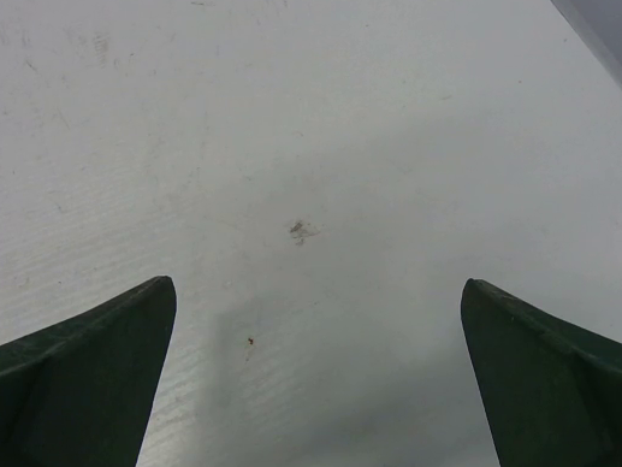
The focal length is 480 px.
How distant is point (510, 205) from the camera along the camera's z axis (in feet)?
0.702

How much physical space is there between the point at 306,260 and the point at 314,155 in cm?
5.1

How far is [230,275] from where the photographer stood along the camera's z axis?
0.657 ft

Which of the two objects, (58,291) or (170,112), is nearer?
(58,291)

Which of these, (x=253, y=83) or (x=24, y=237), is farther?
(x=253, y=83)

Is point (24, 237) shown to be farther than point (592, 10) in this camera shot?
No

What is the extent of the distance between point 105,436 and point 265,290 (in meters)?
0.100

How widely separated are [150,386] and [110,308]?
29 millimetres

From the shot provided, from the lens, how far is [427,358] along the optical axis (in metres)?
0.189

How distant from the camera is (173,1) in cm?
25.3

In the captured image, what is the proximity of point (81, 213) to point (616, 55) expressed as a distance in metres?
0.293

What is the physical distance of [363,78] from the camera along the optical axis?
237 mm

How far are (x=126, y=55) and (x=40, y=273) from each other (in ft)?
0.379

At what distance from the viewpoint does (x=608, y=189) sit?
21.7 cm

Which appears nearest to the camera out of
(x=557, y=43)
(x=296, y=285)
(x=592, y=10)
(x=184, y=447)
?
(x=184, y=447)

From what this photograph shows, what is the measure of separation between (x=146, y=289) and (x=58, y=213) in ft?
0.344

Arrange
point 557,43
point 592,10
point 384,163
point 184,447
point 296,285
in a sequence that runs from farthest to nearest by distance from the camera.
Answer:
point 592,10, point 557,43, point 384,163, point 296,285, point 184,447

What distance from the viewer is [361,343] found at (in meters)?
0.191

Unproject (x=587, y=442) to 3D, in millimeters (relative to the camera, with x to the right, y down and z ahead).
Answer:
(48, 36, 79)

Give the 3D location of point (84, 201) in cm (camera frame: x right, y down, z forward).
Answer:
(-10.0, -1.4, 21.1)

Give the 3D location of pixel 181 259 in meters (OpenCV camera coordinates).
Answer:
(-0.055, 0.011, 0.202)

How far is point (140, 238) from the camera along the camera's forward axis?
0.206m

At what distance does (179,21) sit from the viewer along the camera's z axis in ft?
0.817
